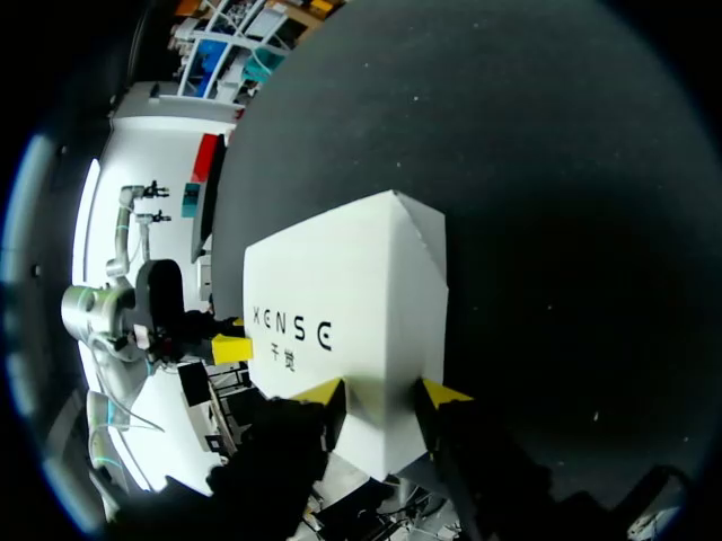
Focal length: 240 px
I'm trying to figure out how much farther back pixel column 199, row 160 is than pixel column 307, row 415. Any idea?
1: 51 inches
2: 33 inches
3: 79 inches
2
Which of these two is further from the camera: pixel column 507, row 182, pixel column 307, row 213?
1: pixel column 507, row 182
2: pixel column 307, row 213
2
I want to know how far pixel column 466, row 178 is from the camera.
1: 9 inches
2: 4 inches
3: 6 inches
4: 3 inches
2
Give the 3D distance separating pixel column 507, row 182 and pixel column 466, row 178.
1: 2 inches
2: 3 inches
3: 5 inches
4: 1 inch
4
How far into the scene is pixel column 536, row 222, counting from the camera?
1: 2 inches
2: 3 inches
2
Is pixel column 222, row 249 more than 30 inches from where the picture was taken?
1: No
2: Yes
1
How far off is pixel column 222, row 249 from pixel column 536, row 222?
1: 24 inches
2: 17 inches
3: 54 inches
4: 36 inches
1
